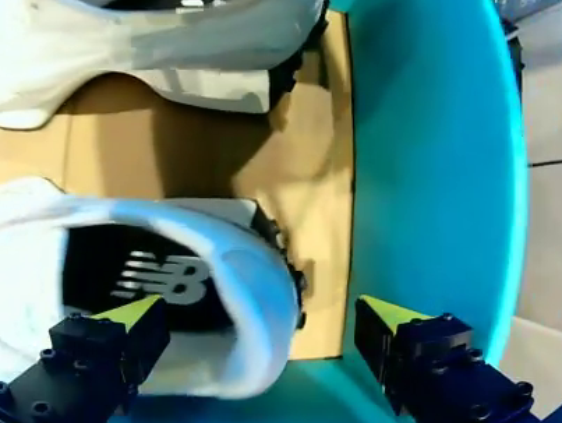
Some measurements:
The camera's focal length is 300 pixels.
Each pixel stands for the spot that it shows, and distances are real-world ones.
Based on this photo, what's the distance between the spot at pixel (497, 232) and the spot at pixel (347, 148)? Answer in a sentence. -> Going straight from the spot at pixel (497, 232) to the spot at pixel (347, 148) covers 13.6 cm.
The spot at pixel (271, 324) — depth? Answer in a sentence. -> The z-distance from the camera to the spot at pixel (271, 324) is 8.5 cm.
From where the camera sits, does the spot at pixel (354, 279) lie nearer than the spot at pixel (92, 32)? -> No
